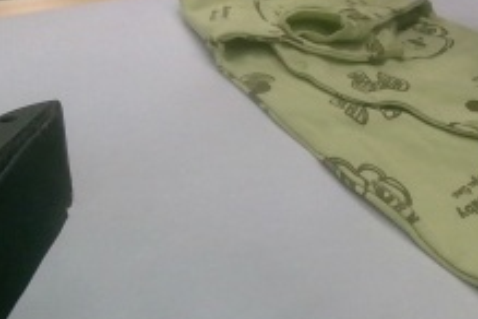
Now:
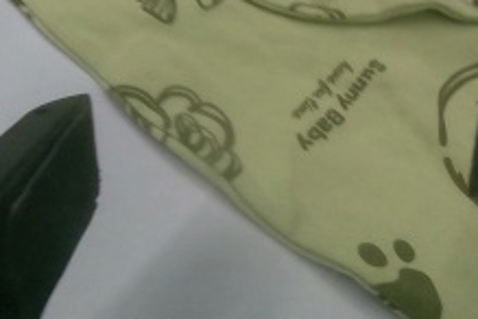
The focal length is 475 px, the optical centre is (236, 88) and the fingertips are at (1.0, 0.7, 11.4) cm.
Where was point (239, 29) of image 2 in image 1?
[412, 134]
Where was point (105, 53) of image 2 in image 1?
[320, 137]
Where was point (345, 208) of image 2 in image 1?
out of view
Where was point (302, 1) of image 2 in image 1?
[458, 121]
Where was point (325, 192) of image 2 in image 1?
out of view
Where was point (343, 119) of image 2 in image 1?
out of view
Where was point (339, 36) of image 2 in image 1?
out of view
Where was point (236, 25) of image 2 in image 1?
[410, 131]
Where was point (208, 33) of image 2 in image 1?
[390, 134]
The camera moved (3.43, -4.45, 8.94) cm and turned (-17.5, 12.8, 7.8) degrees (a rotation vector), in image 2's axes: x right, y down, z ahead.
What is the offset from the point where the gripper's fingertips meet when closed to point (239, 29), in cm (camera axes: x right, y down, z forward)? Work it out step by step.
Match in image 1: (412, 134)
Lens distortion: small
With the camera's turn undone = (412, 134) rotated by (17.5, -12.8, -7.8) degrees = (296, -28)
Disparity in x = 296 - 239 = 57 px
Pixels from centre = 296 - 236 = 60 px
Depth = (focal length * move right - pixels from centre * move ahead) / disparity = (475 * 3.43 - 60 * 8.94) / 57 = (1629.25 - 536.4) / 57 = 1092.85 / 57 = 19.2 cm
Right of the camera = (x - centre x) * depth / focal length = (239 - 236) * 19.2 / 475 = 0.1 cm
Down from the camera = (y - centre y) * depth / focal length = (29 - 88) * 19.2 / 475 = -2.4 cm
From the fingertips = (right, down, depth) - fingertips = (0.1, -2.4, 19.2) - (1.0, 0.7, 11.4) = (-0.9, -3.1, 7.8) cm
If I closed now, would that point be between the fingertips? no
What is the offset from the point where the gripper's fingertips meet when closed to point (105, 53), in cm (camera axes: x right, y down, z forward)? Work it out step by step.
Match in image 1: (320, 137)
Lens distortion: small
With the camera's turn undone = (320, 137) rotated by (17.5, -12.8, -7.8) degrees = (209, -14)
Disparity in x = 209 - 105 = 104 px
Pixels from centre = 209 - 236 = -27 px
Depth = (focal length * move right - pixels from centre * move ahead) / disparity = (475 * 3.43 - (-27) * 8.94) / 104 = (1629.25 - (-241.38)) / 104 = 1870.63 / 104 = 18.0 cm
Right of the camera = (x - centre x) * depth / focal length = (105 - 236) * 18.0 / 475 = -5.0 cm
Down from the camera = (y - centre y) * depth / focal length = (53 - 88) * 18.0 / 475 = -1.3 cm
From the fingertips = (right, down, depth) - fingertips = (-5.0, -1.3, 18.0) - (1.0, 0.7, 11.4) = (-6.0, -2.0, 6.6) cm
If I closed now, would that point be between the fingertips? no
